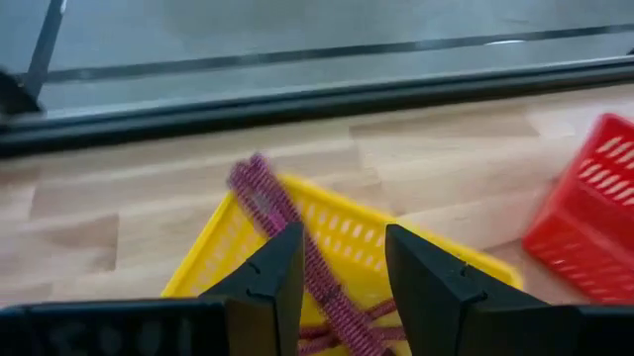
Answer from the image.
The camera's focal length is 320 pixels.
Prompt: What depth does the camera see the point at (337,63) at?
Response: ~140.5 centimeters.

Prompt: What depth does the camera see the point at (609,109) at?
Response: ~31.7 centimeters.

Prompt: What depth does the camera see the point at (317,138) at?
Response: ~27.4 centimeters.

